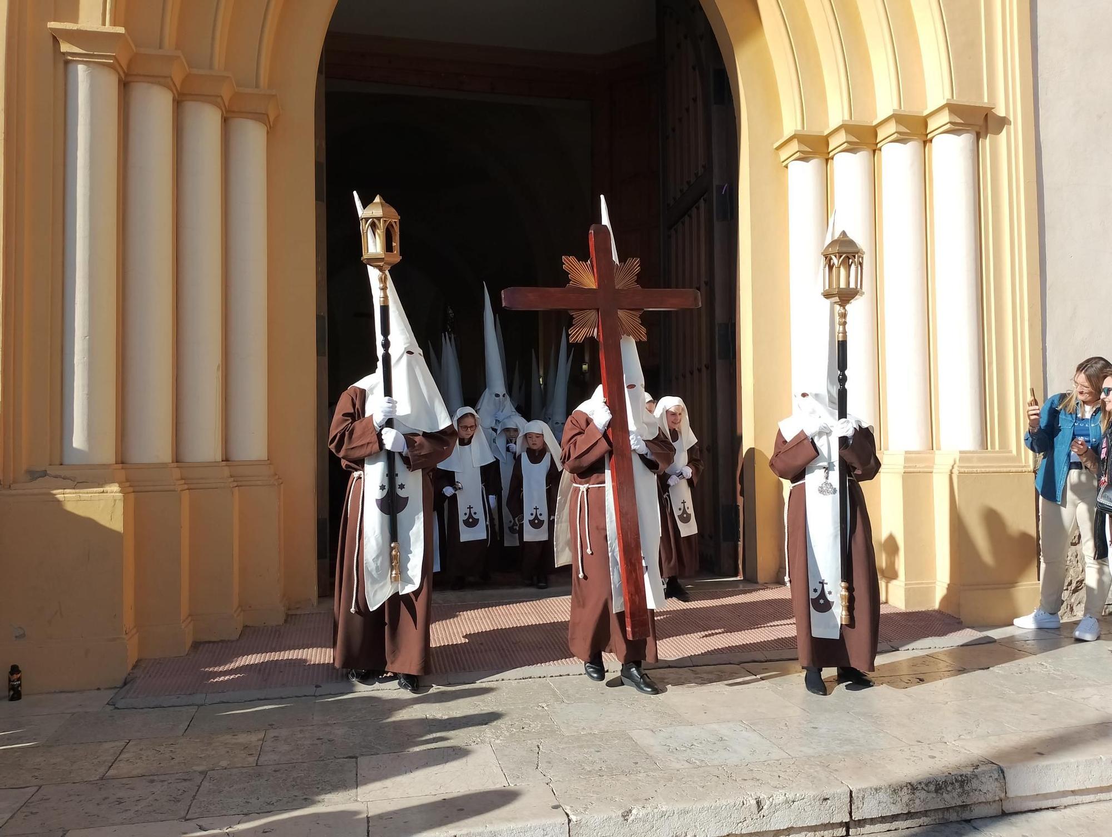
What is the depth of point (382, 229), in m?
4.727
